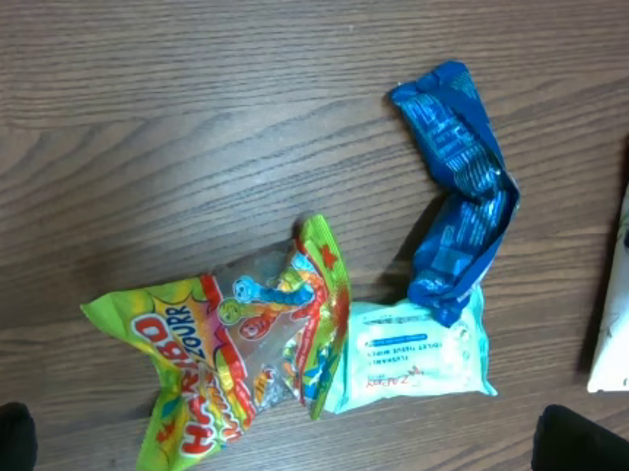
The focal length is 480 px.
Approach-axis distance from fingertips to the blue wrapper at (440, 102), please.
Around 26 cm
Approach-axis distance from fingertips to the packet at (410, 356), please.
Around 20 cm
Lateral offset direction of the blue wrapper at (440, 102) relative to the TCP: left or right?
Right
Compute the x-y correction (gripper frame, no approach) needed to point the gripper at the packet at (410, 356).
9 cm to the right, 13 cm down
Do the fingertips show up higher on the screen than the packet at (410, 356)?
No
